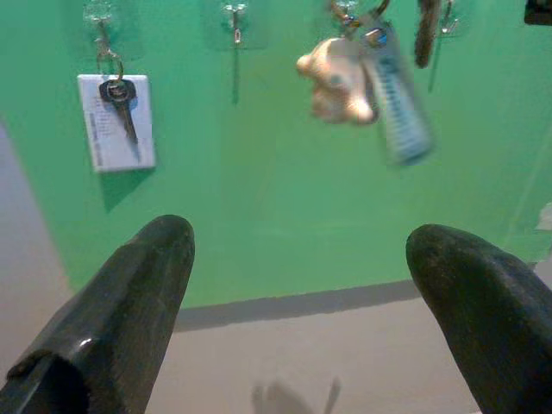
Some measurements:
Operator: If you measured from the camera, would the point at (272,372) or the white card at (117,122) be closer?
Options: the white card at (117,122) | the point at (272,372)
Robot: the white card at (117,122)
Operator: Quick one: depth of the single dark key at (121,103)?
Options: 14.4 cm | 29.9 cm | 62.3 cm | 129.6 cm
Robot: 29.9 cm
Operator: The point at (97,65) or the point at (423,279), which one's closer?
Options: the point at (97,65) | the point at (423,279)
Robot: the point at (423,279)
Operator: How far away from the viewer does the bare hook at (234,22) sit?
Options: 52.6 cm | 29.1 cm
Robot: 29.1 cm
Operator: The point at (212,23) is less than 10 cm from camera, true?
Options: No | Yes
Robot: No
Operator: Check whether the distance from the camera to the point at (141,115) is below 70 cm.
Options: No | Yes
Robot: Yes
Operator: Between the point at (102,272) and the point at (189,90), which is nearer the lens?
Options: the point at (102,272) | the point at (189,90)
Robot: the point at (102,272)
